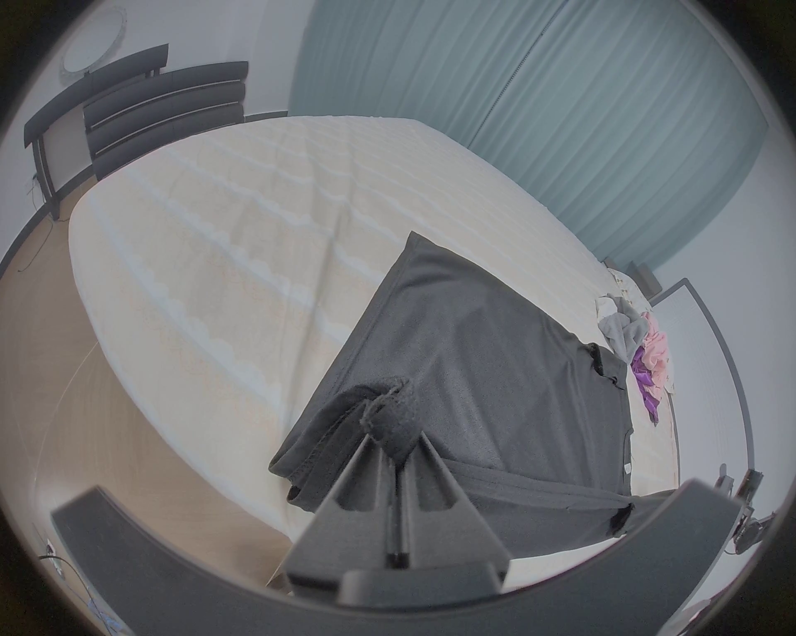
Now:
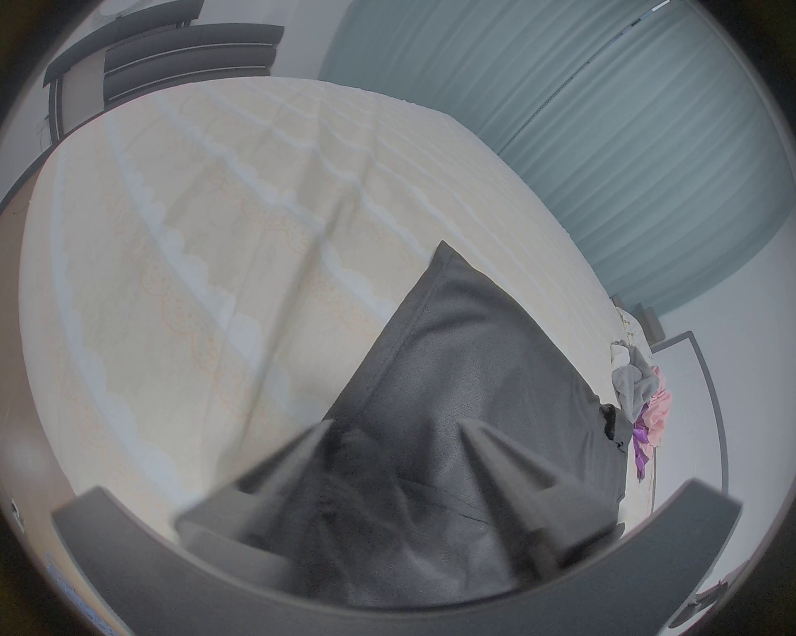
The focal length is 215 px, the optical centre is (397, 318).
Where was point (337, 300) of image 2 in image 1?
[348, 274]
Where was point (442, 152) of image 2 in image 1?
[410, 160]
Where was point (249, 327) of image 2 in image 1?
[301, 291]
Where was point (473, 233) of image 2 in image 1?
[439, 222]
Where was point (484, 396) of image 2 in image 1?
[453, 323]
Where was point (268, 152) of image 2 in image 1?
[282, 190]
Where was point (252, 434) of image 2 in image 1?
[309, 345]
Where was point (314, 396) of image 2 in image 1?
[342, 324]
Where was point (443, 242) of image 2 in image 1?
[412, 232]
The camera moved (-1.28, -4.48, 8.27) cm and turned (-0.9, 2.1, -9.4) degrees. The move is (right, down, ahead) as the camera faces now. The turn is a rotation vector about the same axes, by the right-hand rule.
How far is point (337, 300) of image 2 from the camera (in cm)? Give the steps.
Same point in image 1: (348, 274)
Lens distortion: small
Corrected for the turn = (348, 274) rotated by (0.9, -2.1, 9.4) degrees = (348, 262)
Parallax in y = 262 − 300 = -38 px
Pixels from centre = 262 − 318 = -56 px
Depth = (focal length × move down − pixels from centre × move ahead) / parallax = (215 × (-4.48) − (-56) × 8.27) / (-38) = (-963.2 − (-463.12)) / (-38) = -500.08 / (-38) = 13.2 cm
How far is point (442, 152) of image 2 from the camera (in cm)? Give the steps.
Same point in image 1: (410, 160)
Lens distortion: too large to triangulate
Depth ≈ 37.3 cm
